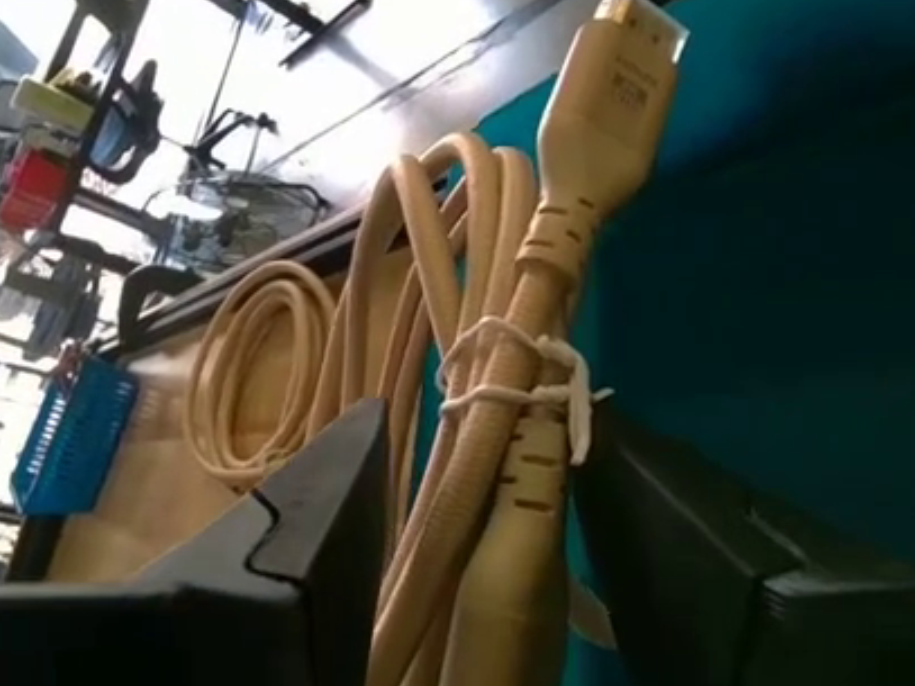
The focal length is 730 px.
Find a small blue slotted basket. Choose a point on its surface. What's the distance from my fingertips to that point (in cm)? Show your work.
Where the fingertips would meet: at (493, 426), depth ≈ 10.9 cm
Small blue slotted basket: at (64, 459), depth ≈ 65.1 cm
Forward = object depth − fingertip depth = 65.1 − 10.9 = 54.2 cm
Right of the fingertips ≈ -33.2 cm
Down from the fingertips ≈ 12.3 cm
Straight-line distance = √(forward² + right² + down²) = √(54.2² + (-33.2)² + 12.3²) = 64.7 cm
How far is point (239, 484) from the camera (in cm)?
42.0
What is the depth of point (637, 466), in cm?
8.2
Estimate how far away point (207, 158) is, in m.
3.566
